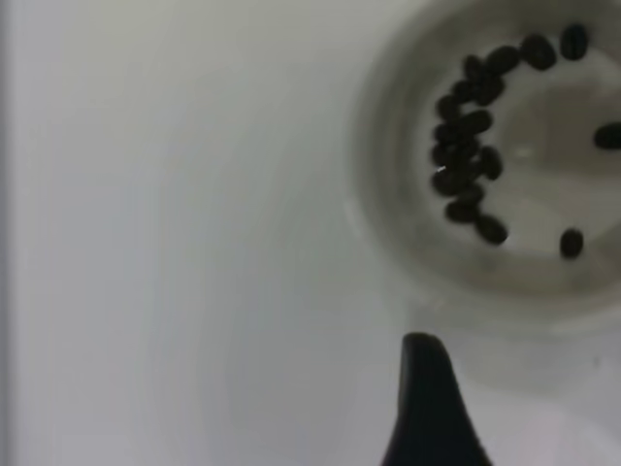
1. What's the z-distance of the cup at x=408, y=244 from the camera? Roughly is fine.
Around 0.25 metres.
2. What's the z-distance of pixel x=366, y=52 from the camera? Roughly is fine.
Around 0.25 metres.
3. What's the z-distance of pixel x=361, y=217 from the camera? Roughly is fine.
Around 0.26 metres.
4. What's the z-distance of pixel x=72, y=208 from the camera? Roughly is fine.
Around 0.34 metres.
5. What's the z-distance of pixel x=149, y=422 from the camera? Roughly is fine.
Around 0.33 metres.
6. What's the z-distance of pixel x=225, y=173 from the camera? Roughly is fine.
Around 0.29 metres.
